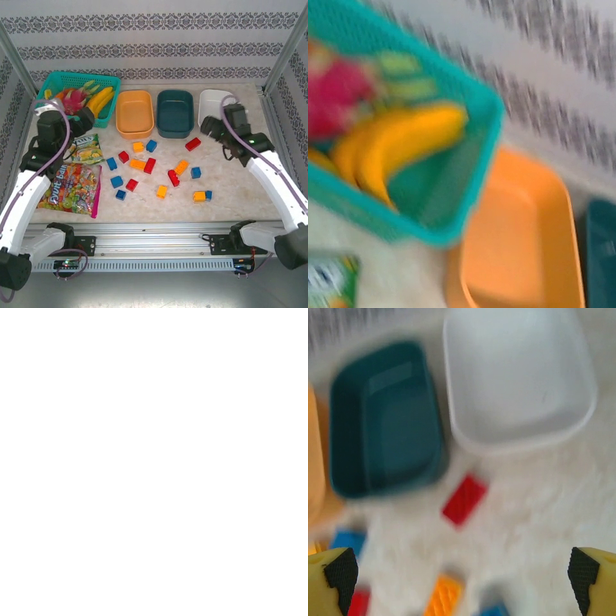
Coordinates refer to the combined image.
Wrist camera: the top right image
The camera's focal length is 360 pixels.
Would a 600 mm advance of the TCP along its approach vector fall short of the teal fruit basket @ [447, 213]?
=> No
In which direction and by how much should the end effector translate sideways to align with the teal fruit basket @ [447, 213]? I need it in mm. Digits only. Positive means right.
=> -15
